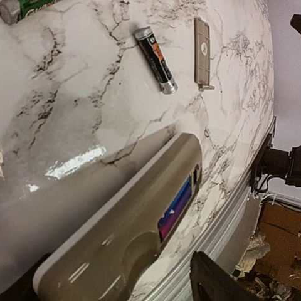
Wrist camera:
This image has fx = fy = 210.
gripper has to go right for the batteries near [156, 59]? yes
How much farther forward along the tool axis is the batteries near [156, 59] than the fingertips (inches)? 2.1 inches
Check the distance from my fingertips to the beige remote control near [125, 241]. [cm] 2.0 centimeters
